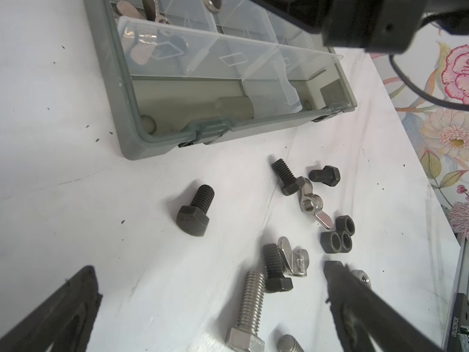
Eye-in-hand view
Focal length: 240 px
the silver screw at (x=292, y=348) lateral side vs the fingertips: right
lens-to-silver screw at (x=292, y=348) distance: 7 in
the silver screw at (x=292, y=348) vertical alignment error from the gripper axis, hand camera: down: 5 in
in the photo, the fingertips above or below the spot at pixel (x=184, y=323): above
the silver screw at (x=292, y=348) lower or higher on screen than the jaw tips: lower
